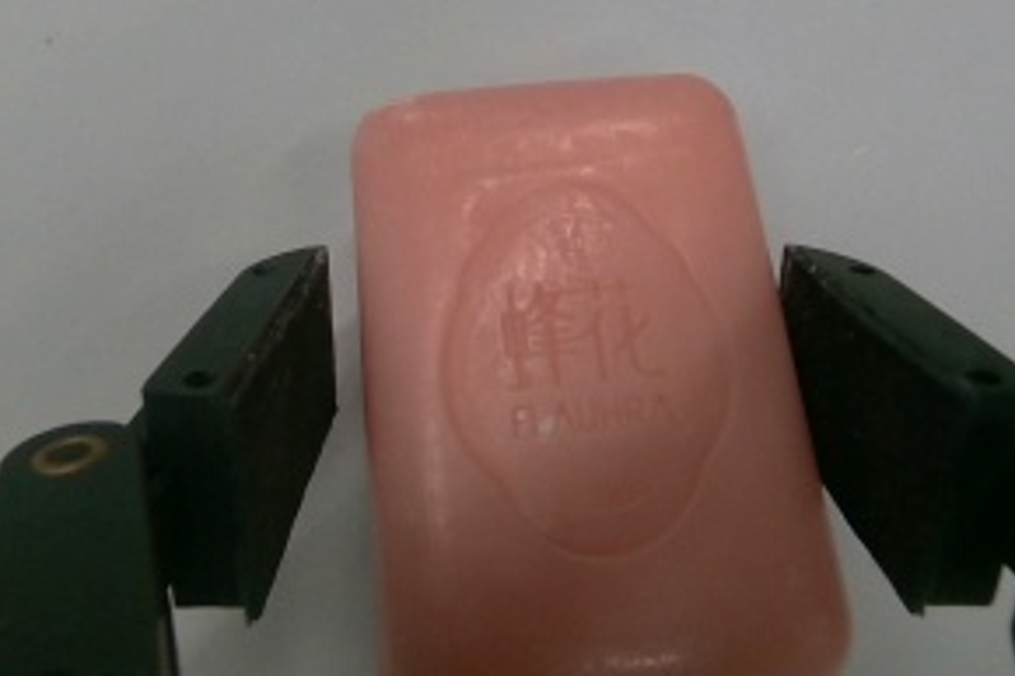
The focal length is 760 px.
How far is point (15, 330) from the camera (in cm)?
11.8
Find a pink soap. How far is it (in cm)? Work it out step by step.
Pixel: (607, 544)
Edges: (369, 402), (792, 371)
Size in the image = sqrt((792 - 369)^2 + (402 - 371)^2) = 424 px
True size: about 4.7 cm
Depth = focal length * true size / size in the image = 760 * 4.7 / 424 = 8.4 cm
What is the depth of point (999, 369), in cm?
6.6
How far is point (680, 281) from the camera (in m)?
0.085
